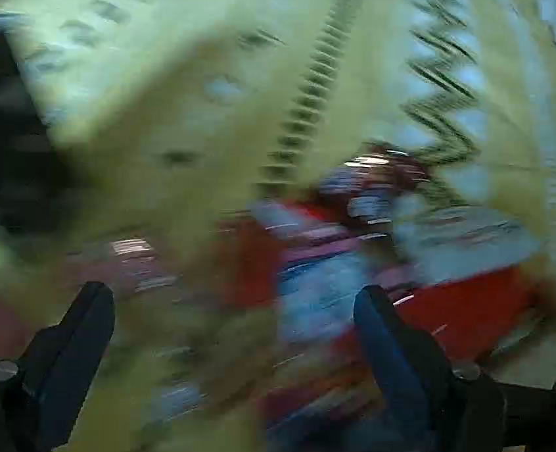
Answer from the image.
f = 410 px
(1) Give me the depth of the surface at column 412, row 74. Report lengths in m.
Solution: about 0.392 m
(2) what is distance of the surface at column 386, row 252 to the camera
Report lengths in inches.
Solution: about 11.0 in
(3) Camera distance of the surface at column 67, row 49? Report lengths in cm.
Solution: about 49.0 cm
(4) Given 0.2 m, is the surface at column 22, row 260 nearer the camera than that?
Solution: no
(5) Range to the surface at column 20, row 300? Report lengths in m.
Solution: about 0.278 m
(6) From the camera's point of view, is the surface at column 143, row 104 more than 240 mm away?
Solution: yes
